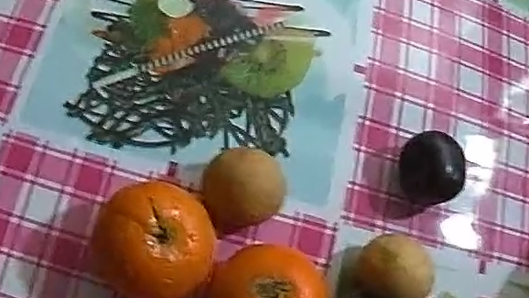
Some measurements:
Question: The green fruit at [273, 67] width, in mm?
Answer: To fit around the green fruit at [273, 67], the fingers should spread 22 mm.

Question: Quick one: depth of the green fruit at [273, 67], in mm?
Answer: The distance between the lens and the green fruit at [273, 67] is 211 mm.

